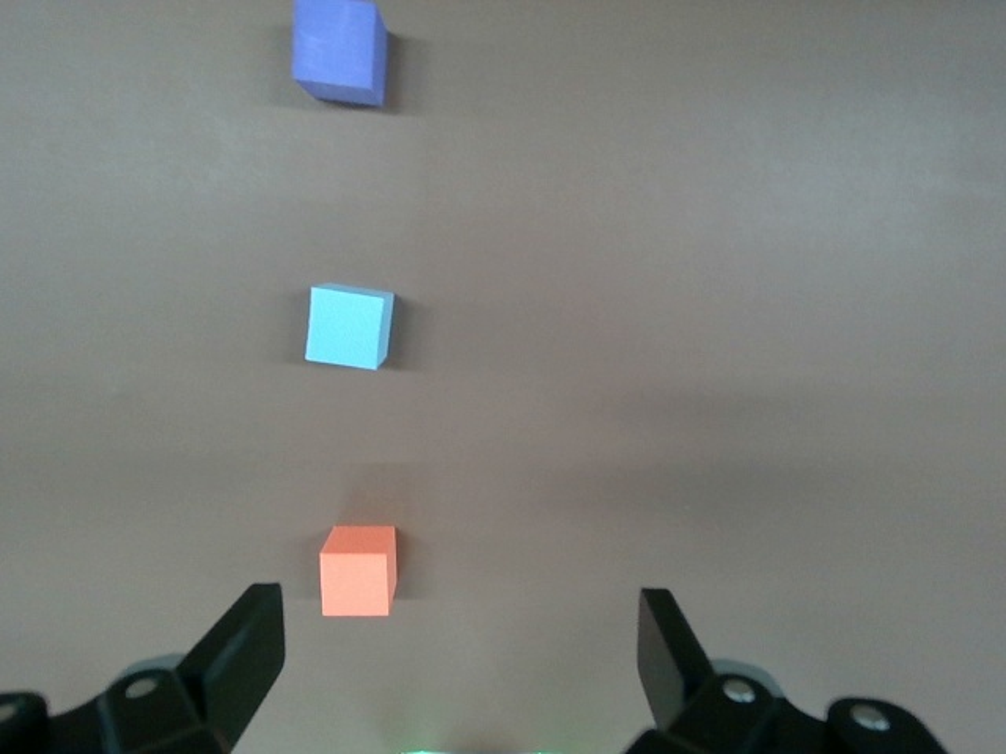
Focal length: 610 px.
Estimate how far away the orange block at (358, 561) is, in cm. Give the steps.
Physical size ≈ 8.0 cm
Edges: (358, 527), (358, 614)
Size in pixels = 614 − 527 = 87 px
Depth = focal length × physical size / size in pixels = 610 × 8.0 / 87 = 56.1 cm
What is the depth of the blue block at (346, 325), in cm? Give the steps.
Physical size ≈ 6.5 cm
Edges: (309, 321), (388, 331)
Size in pixels = √((388 − 309)² + (331 − 321)²) = 80 px
Depth = focal length × physical size / size in pixels = 610 × 6.5 / 80 = 49.6 cm
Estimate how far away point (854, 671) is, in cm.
66.2
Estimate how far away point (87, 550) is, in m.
0.586
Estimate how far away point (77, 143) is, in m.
0.511
